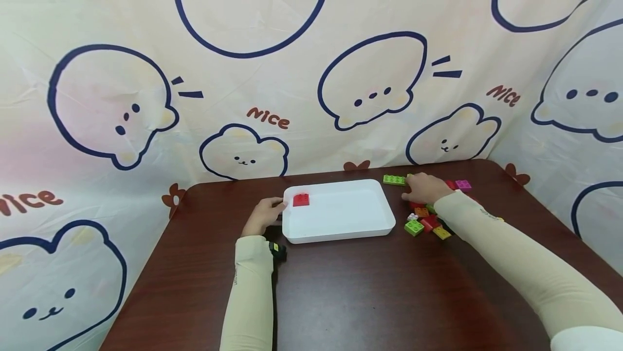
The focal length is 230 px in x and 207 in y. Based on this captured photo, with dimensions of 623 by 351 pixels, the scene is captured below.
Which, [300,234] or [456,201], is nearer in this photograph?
[456,201]

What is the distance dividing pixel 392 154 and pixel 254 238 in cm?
48.4

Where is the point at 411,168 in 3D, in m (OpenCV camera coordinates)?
(0.310, -0.029, 0.764)

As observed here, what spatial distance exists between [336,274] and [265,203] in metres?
0.236

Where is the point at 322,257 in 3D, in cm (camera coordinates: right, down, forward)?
(1.2, 20.5, 52.5)

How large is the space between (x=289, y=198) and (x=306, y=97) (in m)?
0.299

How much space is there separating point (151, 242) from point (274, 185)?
0.338 m

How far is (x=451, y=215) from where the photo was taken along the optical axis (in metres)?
0.447

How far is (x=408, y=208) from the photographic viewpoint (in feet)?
2.024

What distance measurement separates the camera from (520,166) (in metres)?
0.645

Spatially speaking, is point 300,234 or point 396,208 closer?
point 300,234

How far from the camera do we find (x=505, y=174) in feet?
2.306

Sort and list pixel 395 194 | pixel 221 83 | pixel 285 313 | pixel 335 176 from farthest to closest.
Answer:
pixel 335 176
pixel 395 194
pixel 221 83
pixel 285 313

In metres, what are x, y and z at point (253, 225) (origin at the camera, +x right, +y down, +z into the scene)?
(-0.134, 0.116, 0.494)

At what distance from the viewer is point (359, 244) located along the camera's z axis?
1.790ft

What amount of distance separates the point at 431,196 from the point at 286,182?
1.341 feet

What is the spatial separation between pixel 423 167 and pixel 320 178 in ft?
1.126

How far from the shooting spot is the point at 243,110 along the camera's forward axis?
562 mm

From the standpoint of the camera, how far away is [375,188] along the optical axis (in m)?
0.625

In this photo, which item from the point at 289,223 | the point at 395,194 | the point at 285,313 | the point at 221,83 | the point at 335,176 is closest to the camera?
the point at 285,313

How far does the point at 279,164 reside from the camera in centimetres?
70.9

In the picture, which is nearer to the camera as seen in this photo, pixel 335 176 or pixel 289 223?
pixel 289 223

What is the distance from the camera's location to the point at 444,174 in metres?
0.727
